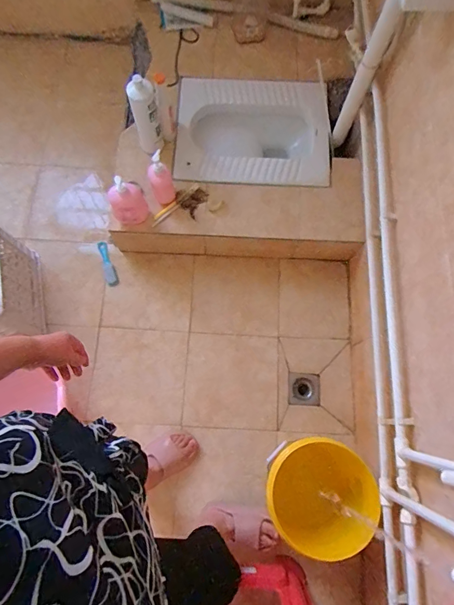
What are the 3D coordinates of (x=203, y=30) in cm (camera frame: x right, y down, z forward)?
(-8.4, -99.4, 137.6)

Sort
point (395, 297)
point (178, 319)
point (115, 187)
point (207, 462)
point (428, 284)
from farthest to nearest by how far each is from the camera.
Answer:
point (178, 319) > point (207, 462) > point (115, 187) > point (395, 297) > point (428, 284)

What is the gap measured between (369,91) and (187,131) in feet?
1.901

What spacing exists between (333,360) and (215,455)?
49.3 centimetres

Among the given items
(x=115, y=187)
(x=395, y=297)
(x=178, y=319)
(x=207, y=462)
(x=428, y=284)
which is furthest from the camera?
(x=178, y=319)

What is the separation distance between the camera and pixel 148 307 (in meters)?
1.317

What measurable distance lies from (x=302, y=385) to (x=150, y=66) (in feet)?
4.240

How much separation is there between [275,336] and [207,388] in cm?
28.6

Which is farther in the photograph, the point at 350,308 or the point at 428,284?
the point at 350,308

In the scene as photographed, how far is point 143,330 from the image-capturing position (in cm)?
130.7

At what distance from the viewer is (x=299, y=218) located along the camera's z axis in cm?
121.6

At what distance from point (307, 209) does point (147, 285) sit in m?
0.604

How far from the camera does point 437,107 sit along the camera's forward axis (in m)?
0.784

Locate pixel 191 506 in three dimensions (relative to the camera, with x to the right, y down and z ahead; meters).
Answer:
(-0.107, 0.622, 1.145)

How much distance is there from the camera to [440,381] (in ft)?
2.399

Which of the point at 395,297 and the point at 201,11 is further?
the point at 201,11

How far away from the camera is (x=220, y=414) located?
1208mm

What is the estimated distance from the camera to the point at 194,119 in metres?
1.351

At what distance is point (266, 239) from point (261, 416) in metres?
0.576

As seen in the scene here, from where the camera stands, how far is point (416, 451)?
783 millimetres

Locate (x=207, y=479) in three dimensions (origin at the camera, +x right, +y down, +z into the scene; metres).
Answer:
(-0.062, 0.547, 1.165)

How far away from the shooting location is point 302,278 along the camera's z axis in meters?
1.324
